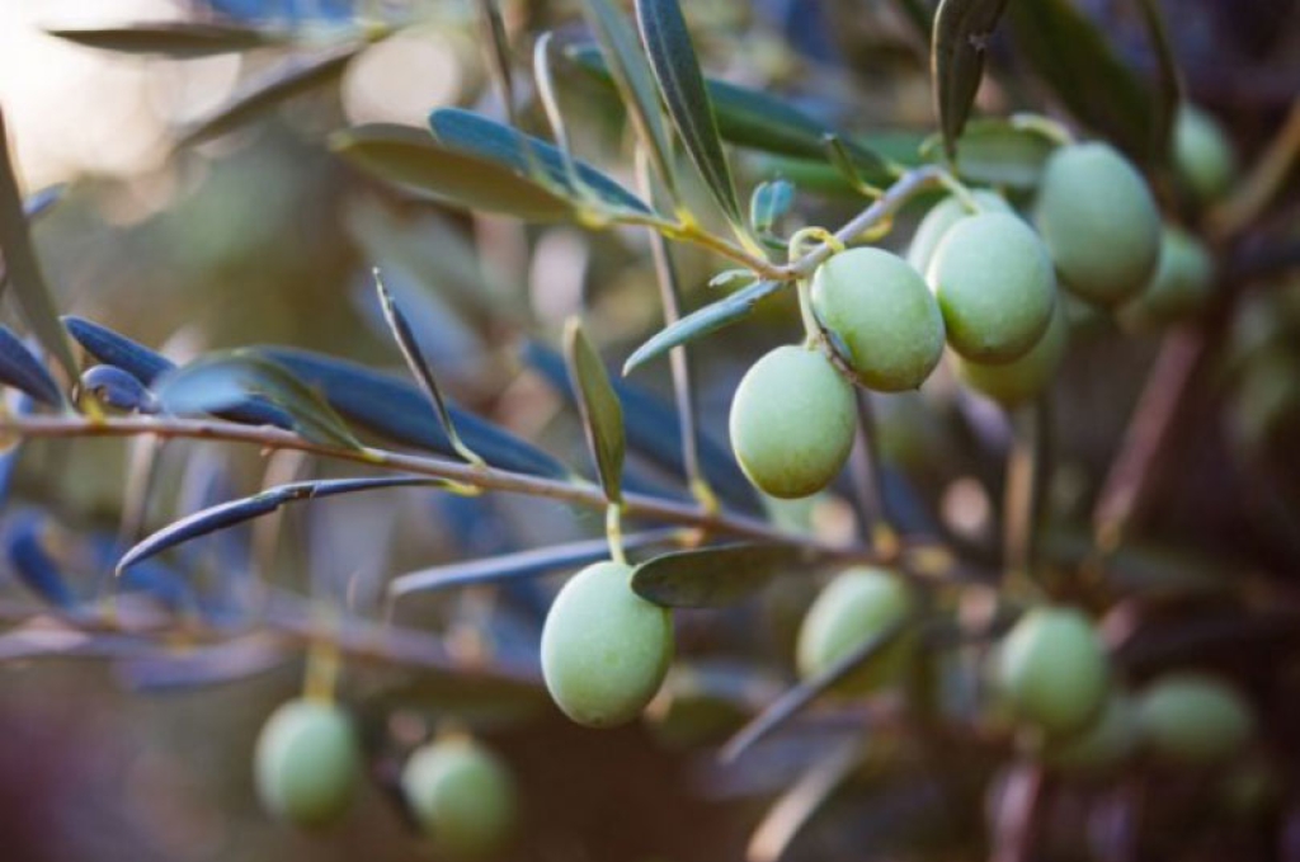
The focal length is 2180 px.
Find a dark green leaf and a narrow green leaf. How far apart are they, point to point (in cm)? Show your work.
Dark green leaf: pixel (260, 507), depth ≈ 27.9 cm
Narrow green leaf: pixel (446, 173), depth ≈ 29.3 cm
Difference in the image plane ≈ 5.0 cm
Depth difference = 29.3 − 27.9 = 1.4 cm
Distance = √(difference in the image plane² + depth difference²) = √(5.0² + 1.4²) = 5.2 cm
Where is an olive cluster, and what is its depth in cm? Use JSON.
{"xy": [968, 307], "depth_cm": 27.5}
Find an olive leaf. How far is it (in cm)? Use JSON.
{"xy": [597, 409], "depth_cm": 29.5}
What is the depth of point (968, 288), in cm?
27.5
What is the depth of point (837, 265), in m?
0.269
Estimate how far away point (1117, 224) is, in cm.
31.1
